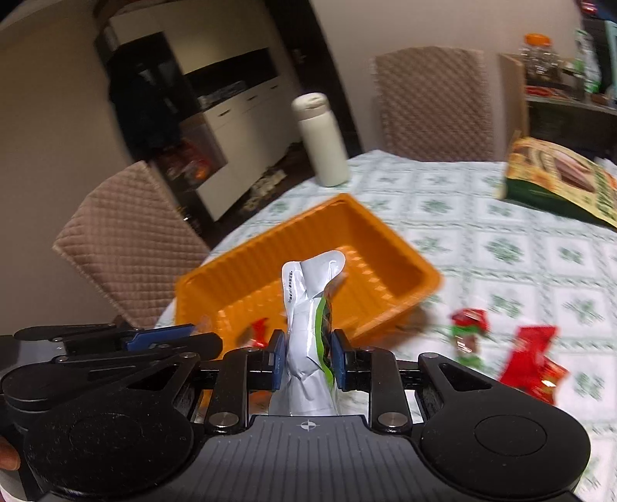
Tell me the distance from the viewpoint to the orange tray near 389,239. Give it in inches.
11.6
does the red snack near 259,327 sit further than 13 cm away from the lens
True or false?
true
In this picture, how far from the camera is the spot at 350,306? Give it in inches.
13.0
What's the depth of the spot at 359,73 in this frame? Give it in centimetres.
109.6
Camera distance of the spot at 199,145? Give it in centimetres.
207.6
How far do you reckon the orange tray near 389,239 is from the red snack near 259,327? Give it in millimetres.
173
